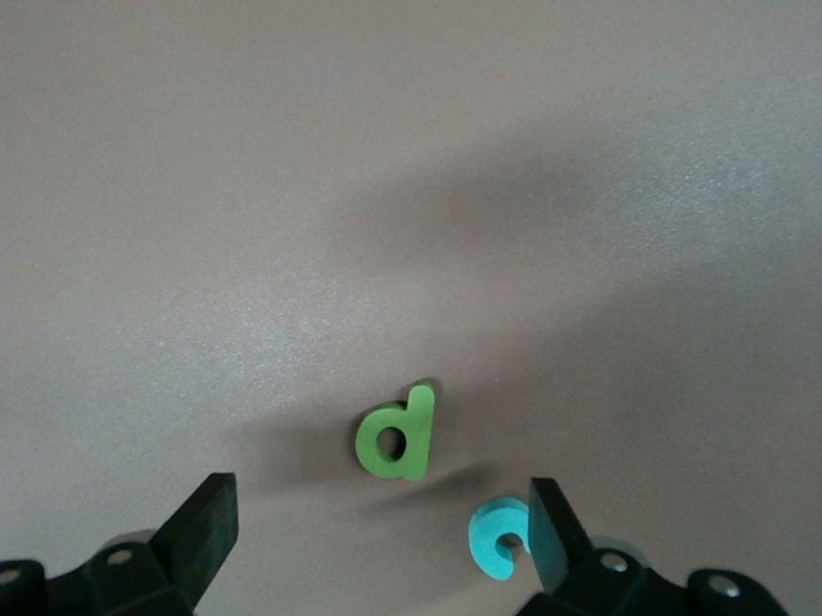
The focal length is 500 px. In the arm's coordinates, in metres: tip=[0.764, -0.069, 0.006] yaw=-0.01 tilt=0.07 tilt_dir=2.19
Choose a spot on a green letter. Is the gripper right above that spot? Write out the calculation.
Green letter: at (397, 434)
Going straight down, the gripper lands at: (386, 492)
Gap right in the picture ≈ 0.005 m
Gap up in the picture ≈ 0.020 m
Picture right, in the arm's axes = (cos(yaw), sin(yaw)) = (cos(-0.01), sin(-0.01)) = (1.000, -0.010)
Picture up, in the arm's axes = (-sin(yaw), cos(yaw)) = (0.010, 1.000)
Move = gap right × picture right + gap up × picture up = 0.005 × (1.000, -0.010) + 0.020 × (0.010, 1.000) = (0.005, 0.020) m
Goal = tip + move = (0.764, -0.069) + (0.005, 0.020) = (0.769, -0.049) m
Distance to move = √(0.005² + 0.020²) = 0.021 m
Lined up (within 0.02 m)? 0.021 ≥ 0.02, so no
